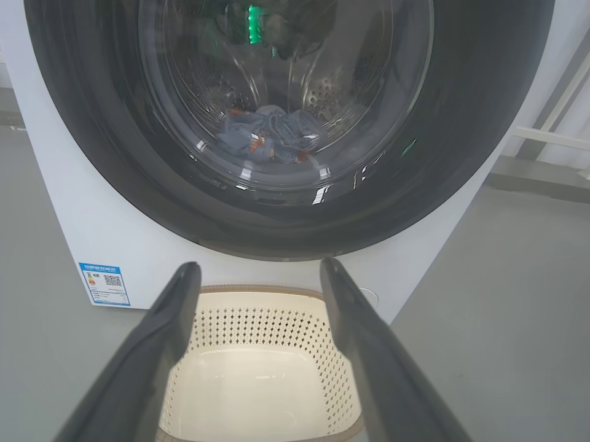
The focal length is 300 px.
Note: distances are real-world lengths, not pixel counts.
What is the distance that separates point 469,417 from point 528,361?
20.5 centimetres

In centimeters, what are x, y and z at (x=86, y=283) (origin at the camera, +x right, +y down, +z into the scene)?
(-33.1, 10.1, 45.2)

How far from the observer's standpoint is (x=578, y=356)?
61.6cm

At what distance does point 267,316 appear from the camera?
1.604 feet

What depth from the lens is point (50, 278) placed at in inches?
20.73

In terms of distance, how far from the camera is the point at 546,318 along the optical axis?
26.98 inches

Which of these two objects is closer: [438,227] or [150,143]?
[150,143]

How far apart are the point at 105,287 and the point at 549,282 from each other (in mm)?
998

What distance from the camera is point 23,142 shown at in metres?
0.712

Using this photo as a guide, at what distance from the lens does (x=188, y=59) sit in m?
0.316

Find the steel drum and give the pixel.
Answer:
(330,92)

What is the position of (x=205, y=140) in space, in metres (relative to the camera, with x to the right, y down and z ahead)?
(-0.109, -0.098, 0.359)

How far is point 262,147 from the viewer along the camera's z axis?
38.9 cm

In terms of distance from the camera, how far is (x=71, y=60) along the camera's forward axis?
239 millimetres

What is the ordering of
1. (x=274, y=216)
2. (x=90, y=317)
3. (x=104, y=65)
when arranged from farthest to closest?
1. (x=90, y=317)
2. (x=274, y=216)
3. (x=104, y=65)

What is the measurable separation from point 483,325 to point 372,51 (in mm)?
591

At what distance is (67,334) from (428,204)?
22.53 inches

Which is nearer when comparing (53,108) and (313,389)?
(53,108)
